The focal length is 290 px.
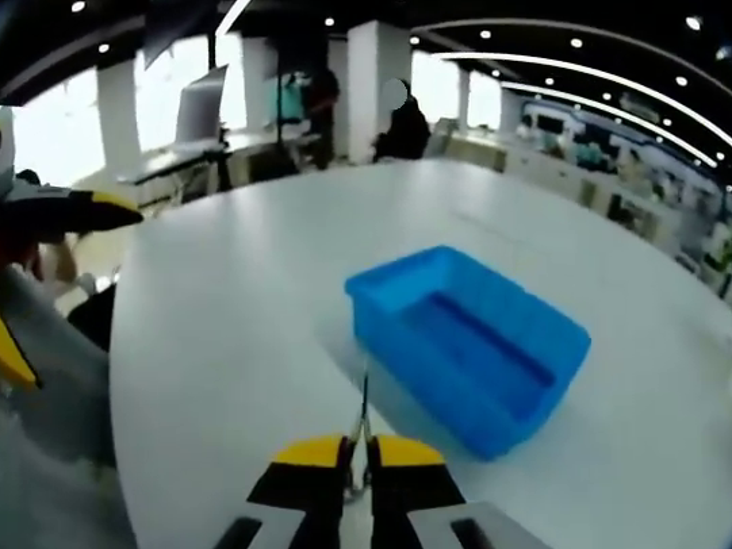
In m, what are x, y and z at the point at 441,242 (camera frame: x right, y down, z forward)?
(0.111, -0.047, 0.408)

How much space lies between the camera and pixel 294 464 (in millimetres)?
70

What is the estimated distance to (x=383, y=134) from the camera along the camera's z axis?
1.72m

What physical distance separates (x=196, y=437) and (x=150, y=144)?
13.578 feet

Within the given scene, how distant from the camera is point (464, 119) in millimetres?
5076

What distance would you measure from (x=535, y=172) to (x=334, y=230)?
2482 mm

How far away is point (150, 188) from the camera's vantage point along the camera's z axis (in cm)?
294.4

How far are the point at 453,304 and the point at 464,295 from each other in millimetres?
16

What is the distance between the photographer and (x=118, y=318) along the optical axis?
0.801ft

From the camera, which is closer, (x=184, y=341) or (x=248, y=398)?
(x=248, y=398)

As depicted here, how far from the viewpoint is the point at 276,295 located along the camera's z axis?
0.29 m

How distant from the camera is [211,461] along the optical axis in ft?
0.44

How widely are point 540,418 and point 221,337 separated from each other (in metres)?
0.26

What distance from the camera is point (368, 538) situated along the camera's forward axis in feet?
0.34

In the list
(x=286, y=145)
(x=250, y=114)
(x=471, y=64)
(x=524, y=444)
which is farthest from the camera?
(x=471, y=64)

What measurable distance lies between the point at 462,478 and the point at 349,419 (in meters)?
0.09

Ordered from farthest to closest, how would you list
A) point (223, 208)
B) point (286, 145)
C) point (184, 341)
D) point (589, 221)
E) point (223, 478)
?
point (286, 145) → point (589, 221) → point (223, 208) → point (184, 341) → point (223, 478)

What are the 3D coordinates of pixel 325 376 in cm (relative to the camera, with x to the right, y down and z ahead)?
(-3.0, 7.7, 20.5)

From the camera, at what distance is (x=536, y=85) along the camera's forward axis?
13.553ft

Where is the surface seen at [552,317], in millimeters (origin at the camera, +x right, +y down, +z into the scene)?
(151, 32, 194)

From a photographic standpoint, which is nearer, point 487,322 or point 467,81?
point 487,322

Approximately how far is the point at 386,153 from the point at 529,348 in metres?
1.79

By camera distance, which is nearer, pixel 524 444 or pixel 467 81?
pixel 524 444
